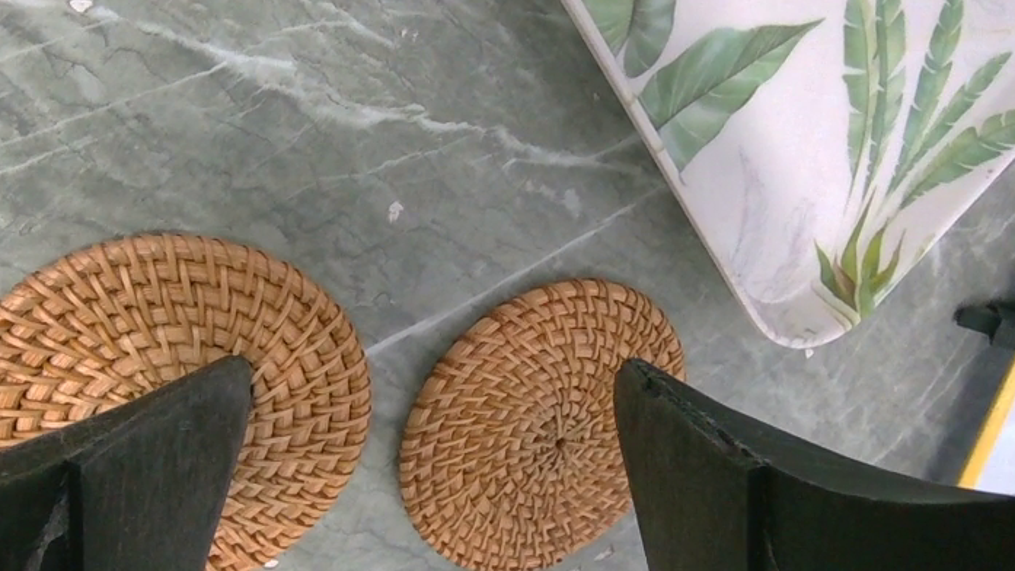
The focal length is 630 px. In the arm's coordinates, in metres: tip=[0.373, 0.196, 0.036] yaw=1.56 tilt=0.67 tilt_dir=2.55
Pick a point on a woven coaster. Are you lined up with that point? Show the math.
Woven coaster: at (513, 479)
Spot straight below the gripper: (392, 328)
Error right in the picture ≈ 0.039 m
Error up in the picture ≈ -0.058 m
Picture right, in the arm's axes = (cos(yaw), sin(yaw)) = (cos(1.56), sin(1.56)) = (0.011, 1.000)
Picture up, in the arm's axes = (-sin(yaw), cos(yaw)) = (-1.000, 0.011)
Move = error right · picture right + error up · picture up = 0.039 · (0.011, 1.000) + (-0.058) · (-1.000, 0.011) = (0.058, 0.038) m
Target = tip + move = (0.373, 0.196) + (0.058, 0.038) = (0.431, 0.234) m
Length of the move = √(0.058² + 0.038²) = 0.069 m
Lined up (within 0.02 m)? 0.069 ≥ 0.02, so no
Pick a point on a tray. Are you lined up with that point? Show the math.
Tray: at (835, 76)
Spot straight below the gripper: (392, 328)
Error right in the picture ≈ 0.151 m
Error up in the picture ≈ 0.066 m
Picture right, in the arm's axes = (cos(yaw), sin(yaw)) = (cos(1.56), sin(1.56)) = (0.011, 1.000)
Picture up, in the arm's axes = (-sin(yaw), cos(yaw)) = (-1.000, 0.011)
Move = error right · picture right + error up · picture up = 0.151 · (0.011, 1.000) + 0.066 · (-1.000, 0.011) = (-0.064, 0.152) m
Target = tip + move = (0.373, 0.196) + (-0.064, 0.152) = (0.309, 0.348) m
Length of the move = √((-0.064)² + 0.152²) = 0.165 m
Lined up (within 0.02 m)? 0.165 ≥ 0.02, so no
